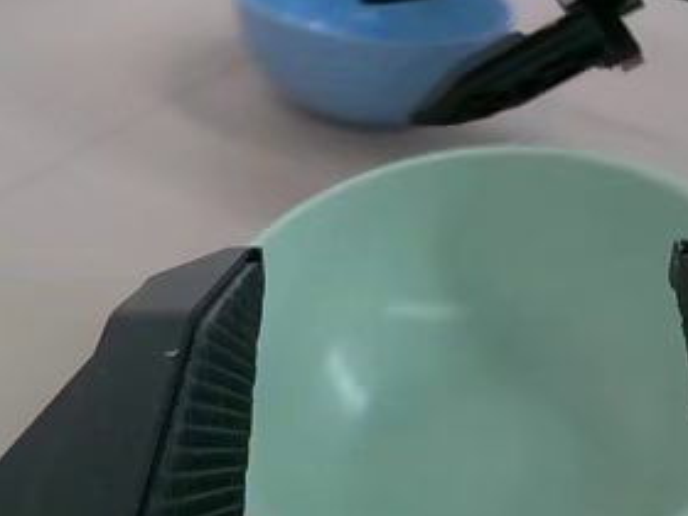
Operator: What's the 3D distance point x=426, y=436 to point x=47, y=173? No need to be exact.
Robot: ~204mm
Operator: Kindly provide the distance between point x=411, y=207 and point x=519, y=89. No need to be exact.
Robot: ~139mm
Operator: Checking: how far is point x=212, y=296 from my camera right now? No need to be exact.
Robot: ~86mm
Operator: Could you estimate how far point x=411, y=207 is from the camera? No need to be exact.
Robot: ~259mm
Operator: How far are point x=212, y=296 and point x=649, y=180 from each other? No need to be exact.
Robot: ~177mm
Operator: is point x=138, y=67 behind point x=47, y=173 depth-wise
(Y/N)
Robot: Y
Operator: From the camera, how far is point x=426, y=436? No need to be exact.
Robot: ~257mm
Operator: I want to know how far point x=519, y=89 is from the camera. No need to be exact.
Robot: ~377mm
